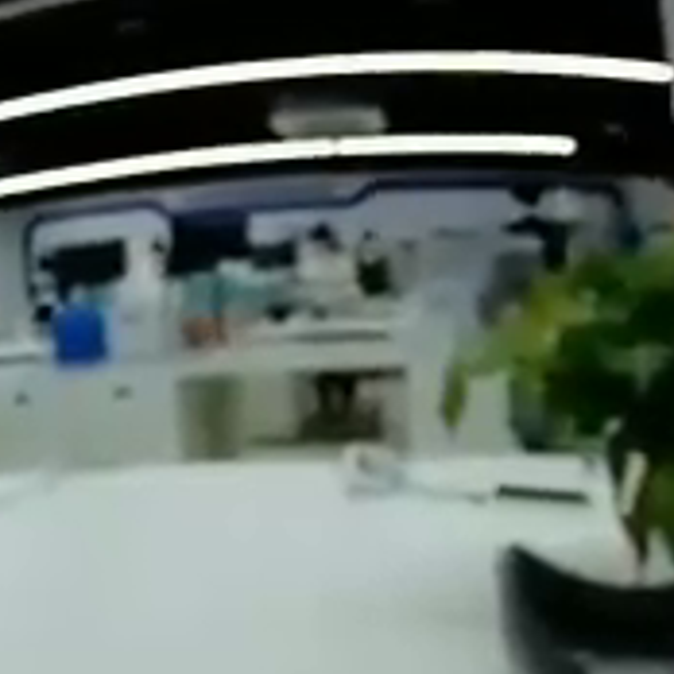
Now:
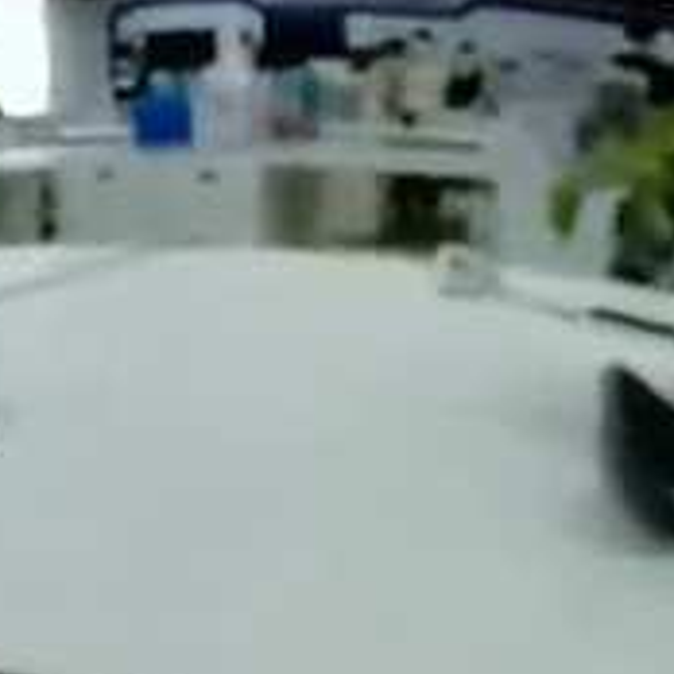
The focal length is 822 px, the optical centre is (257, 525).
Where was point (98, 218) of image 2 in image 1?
[19, 444]
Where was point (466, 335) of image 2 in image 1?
[374, 533]
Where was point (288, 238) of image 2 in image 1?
[203, 450]
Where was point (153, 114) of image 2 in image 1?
[70, 329]
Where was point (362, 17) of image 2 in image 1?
[263, 215]
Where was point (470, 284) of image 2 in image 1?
[376, 482]
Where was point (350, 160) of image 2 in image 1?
[262, 361]
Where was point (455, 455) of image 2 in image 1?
[368, 654]
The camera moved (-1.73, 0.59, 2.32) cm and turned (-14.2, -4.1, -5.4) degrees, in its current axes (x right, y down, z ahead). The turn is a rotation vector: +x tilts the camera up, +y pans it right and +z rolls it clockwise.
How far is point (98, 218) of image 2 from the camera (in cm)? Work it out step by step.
Match in image 1: (19, 444)
Lens distortion: too large to triangulate
Depth by eye ≈ 267.3 cm
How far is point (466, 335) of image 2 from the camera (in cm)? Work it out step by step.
Match in image 1: (374, 533)
Lens distortion: too large to triangulate
Depth by eye ≈ 76.7 cm
